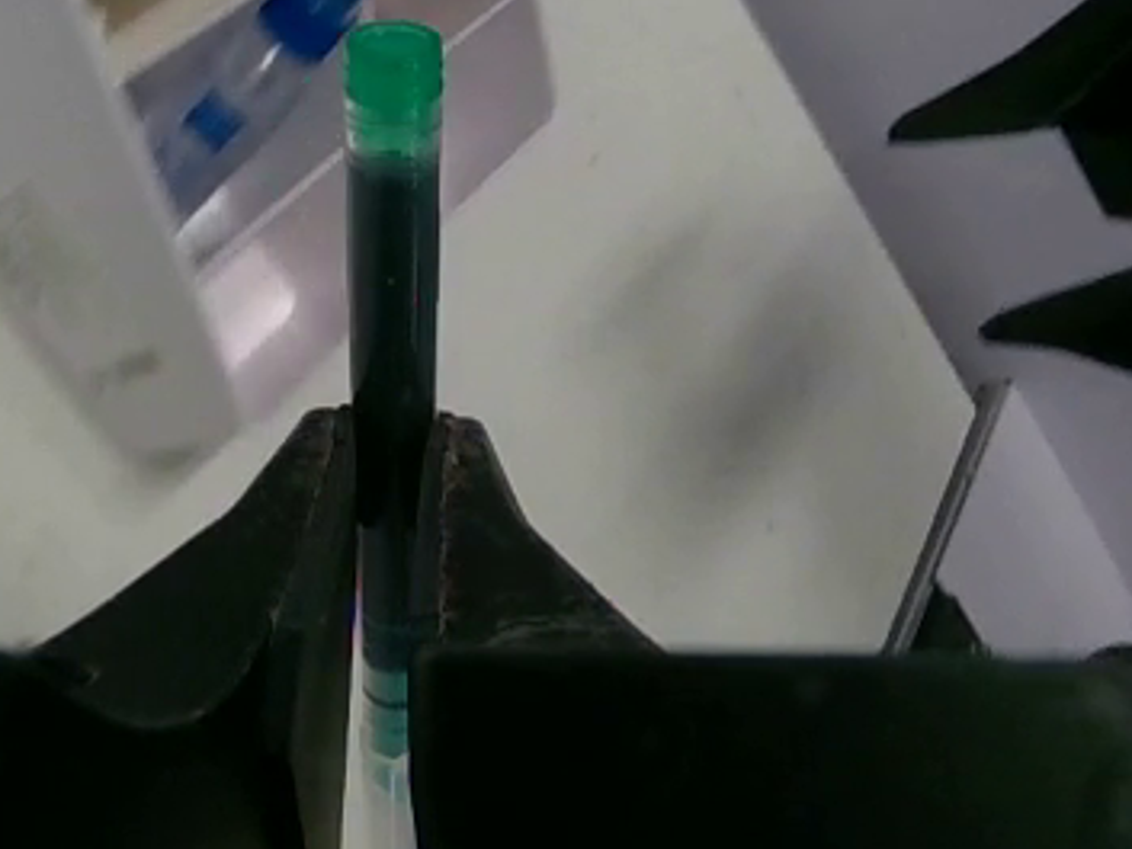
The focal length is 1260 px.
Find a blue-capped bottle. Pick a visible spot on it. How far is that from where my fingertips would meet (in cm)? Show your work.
Where the fingertips would meet: pixel (395, 442), depth ≈ 14.9 cm
Blue-capped bottle: pixel (261, 72), depth ≈ 35.5 cm
Forward = object depth - fingertip depth = 35.5 - 14.9 = 20.6 cm
Right of the fingertips ≈ -4.5 cm
Down from the fingertips ≈ -8.1 cm
Distance = √(forward² + right² + down²) = √(20.6² + (-4.5)² + (-8.1)²) = 22.6 cm
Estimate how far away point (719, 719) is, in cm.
3.3
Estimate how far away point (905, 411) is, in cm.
72.9
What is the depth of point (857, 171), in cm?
78.6
